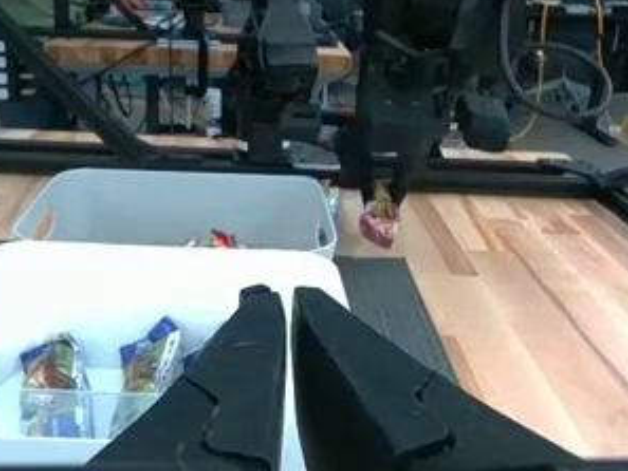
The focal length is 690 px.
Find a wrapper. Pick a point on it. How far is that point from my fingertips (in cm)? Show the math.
Where the fingertips would meet: at (305, 328), depth ≈ 10.9 cm
Wrapper: at (53, 360), depth ≈ 37.9 cm
Forward = object depth − fingertip depth = 37.9 − 10.9 = 27.0 cm
Right of the fingertips ≈ -11.2 cm
Down from the fingertips ≈ 6.3 cm
Total distance = √(forward² + right² + down²) = √(27.0² + (-11.2)² + 6.3²) = 29.9 cm
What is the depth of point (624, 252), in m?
0.611
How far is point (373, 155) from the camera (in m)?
0.560
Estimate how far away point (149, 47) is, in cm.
168.0
